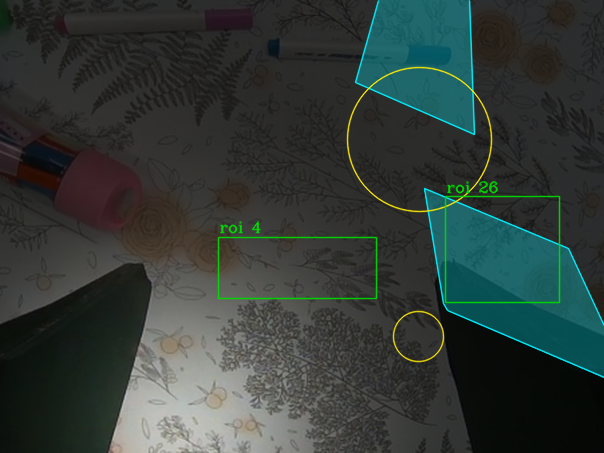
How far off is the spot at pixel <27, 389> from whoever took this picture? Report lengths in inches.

3.3

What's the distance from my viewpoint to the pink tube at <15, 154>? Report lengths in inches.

11.4

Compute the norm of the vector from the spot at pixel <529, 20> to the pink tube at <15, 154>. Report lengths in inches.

13.6

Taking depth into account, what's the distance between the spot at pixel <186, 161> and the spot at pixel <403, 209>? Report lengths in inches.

5.9

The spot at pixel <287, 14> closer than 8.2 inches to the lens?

No

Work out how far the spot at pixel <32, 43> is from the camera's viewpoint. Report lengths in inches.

12.8

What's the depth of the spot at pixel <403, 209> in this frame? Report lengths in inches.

14.3

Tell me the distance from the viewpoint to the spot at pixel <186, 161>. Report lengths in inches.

13.5

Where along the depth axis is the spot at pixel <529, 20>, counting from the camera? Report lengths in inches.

14.4

